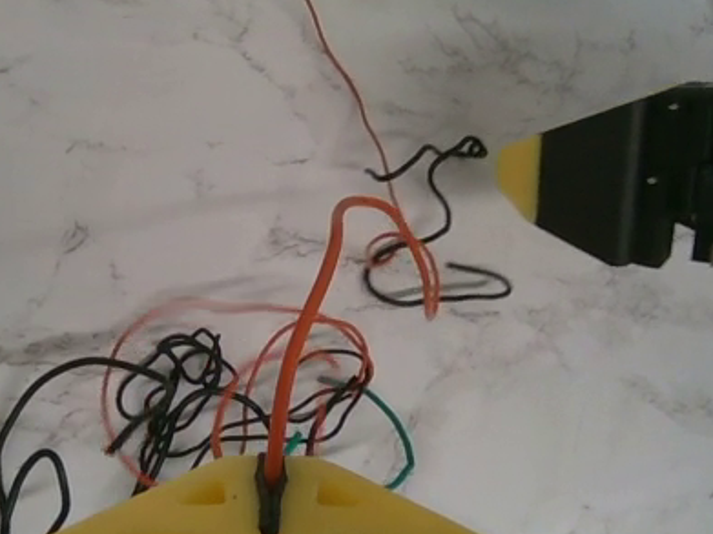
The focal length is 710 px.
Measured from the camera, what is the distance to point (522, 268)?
374 mm

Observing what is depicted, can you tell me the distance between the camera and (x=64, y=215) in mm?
257

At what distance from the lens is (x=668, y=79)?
1.587ft

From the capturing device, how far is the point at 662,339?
41.7 centimetres

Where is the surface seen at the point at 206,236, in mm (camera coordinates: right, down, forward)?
(-61, -13, 286)

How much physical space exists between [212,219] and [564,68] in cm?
24.8

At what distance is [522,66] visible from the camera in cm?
41.3

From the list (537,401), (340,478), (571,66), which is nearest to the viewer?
(340,478)

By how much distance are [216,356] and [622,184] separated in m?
0.161

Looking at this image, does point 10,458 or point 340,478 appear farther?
point 10,458

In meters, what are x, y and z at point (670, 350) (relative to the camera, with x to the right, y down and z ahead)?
(0.172, 0.047, 0.418)

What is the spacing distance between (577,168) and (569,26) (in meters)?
0.209

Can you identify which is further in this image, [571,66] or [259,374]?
[571,66]

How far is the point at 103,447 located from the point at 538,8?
348 mm

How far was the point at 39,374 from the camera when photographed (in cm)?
23.9

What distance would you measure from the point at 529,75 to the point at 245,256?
214mm

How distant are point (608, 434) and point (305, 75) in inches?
9.22

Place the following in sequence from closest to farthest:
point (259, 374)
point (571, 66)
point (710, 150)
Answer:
point (710, 150)
point (259, 374)
point (571, 66)

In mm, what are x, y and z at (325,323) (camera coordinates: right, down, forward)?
(-14, 24, 304)

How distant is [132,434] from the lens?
0.250 metres

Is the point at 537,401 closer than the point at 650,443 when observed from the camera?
Yes

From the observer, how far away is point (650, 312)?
1.369 feet

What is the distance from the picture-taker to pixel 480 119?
1.264 ft
